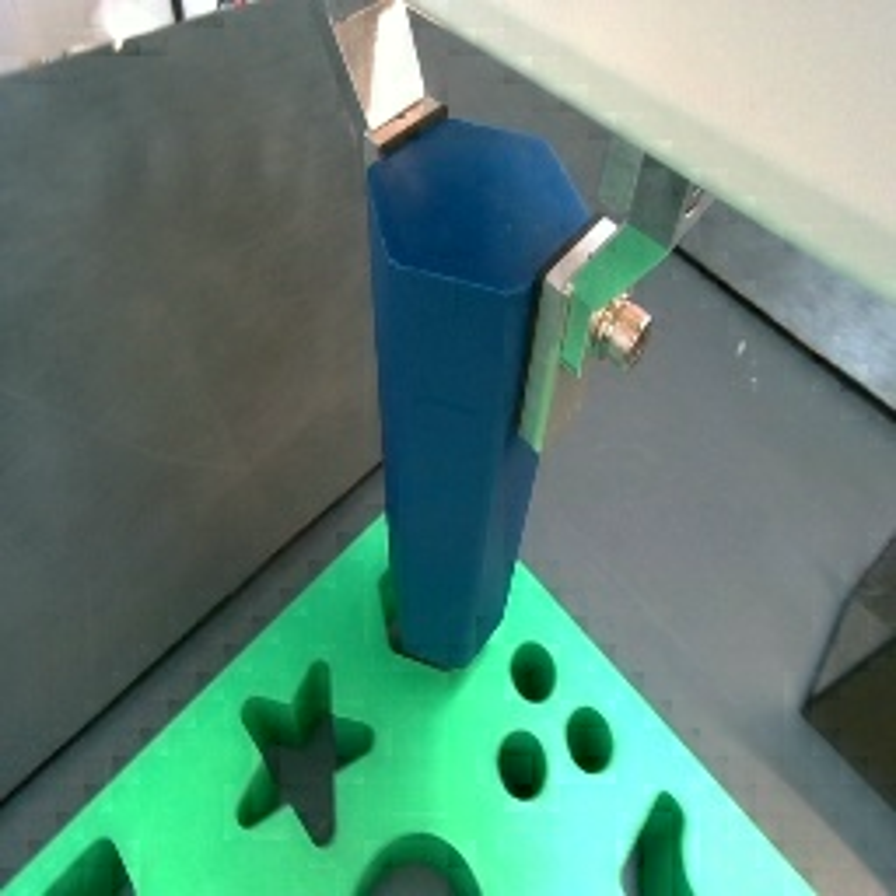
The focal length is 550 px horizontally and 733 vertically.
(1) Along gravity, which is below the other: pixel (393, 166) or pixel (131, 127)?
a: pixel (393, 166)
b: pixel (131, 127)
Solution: b
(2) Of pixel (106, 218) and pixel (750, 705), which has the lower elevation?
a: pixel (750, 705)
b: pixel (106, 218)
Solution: a
